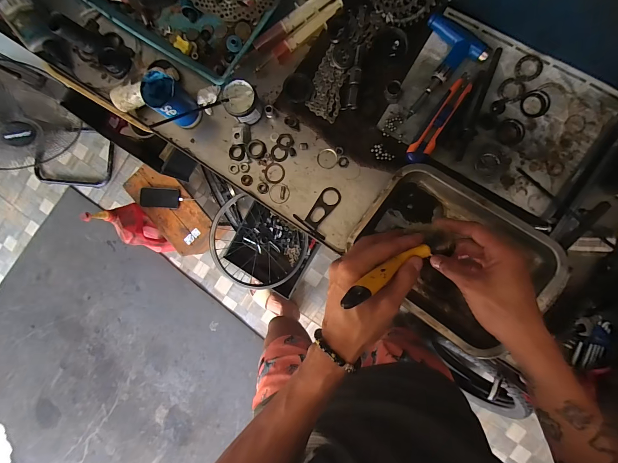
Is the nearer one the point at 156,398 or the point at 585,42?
the point at 585,42

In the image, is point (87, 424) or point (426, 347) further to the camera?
point (87, 424)

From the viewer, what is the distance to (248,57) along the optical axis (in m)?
0.509

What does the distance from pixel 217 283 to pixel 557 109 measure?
54.47 inches

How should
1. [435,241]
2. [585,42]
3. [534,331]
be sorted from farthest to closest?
[585,42]
[435,241]
[534,331]

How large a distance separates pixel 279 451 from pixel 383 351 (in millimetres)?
322

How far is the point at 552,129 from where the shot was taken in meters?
0.448

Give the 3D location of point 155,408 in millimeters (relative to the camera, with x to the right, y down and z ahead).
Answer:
(-742, 857, 1432)

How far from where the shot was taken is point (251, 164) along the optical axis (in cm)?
50.6

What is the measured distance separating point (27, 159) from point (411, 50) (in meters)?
1.944

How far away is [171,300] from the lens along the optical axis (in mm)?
1473

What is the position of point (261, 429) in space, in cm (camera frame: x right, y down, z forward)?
(-4.7, 19.8, 29.5)

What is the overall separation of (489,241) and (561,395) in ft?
0.510

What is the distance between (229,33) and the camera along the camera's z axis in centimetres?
50.0

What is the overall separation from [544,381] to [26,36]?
2.936 ft

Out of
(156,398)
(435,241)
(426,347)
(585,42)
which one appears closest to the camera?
(435,241)

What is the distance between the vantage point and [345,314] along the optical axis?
30.6 centimetres

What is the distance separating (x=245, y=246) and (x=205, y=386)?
2.568 ft

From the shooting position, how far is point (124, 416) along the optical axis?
1.466 m

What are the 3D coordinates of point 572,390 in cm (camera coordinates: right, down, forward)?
(24.1, 14.6, 27.1)

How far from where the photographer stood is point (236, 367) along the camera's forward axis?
142.6 cm

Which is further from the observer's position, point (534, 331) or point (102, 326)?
point (102, 326)

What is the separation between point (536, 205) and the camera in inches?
17.80
